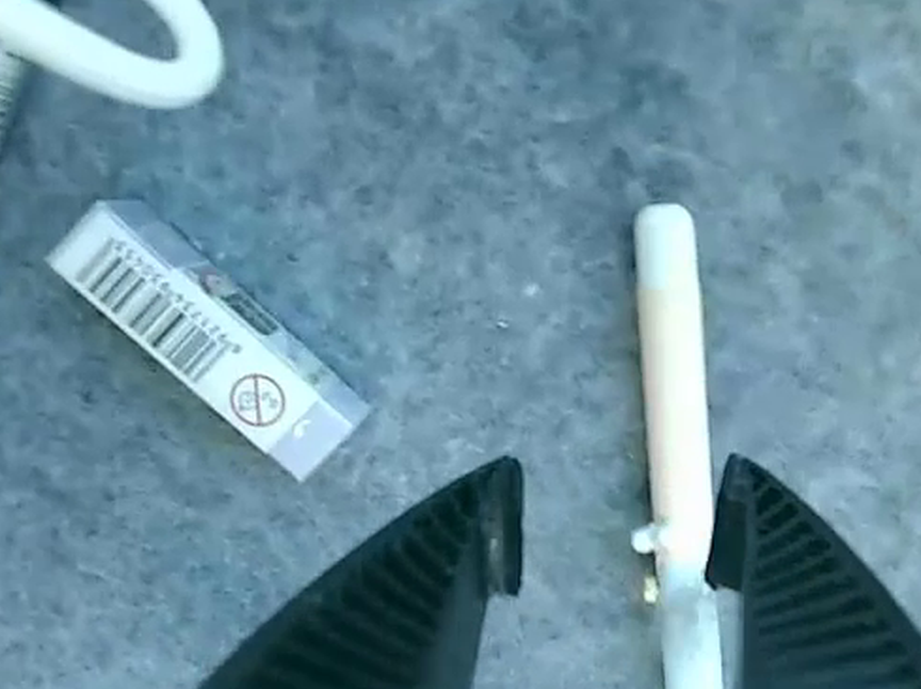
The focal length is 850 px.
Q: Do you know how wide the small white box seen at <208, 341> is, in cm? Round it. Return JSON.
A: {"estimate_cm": 2}
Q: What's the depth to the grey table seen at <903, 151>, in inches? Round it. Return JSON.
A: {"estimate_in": 7}
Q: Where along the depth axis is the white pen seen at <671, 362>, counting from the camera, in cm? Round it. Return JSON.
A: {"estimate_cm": 17}
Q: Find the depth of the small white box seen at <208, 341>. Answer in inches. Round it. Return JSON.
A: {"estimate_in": 6}
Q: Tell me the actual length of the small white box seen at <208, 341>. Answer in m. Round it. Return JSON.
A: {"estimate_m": 0.06}
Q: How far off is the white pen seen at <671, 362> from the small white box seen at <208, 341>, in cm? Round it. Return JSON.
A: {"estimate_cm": 8}
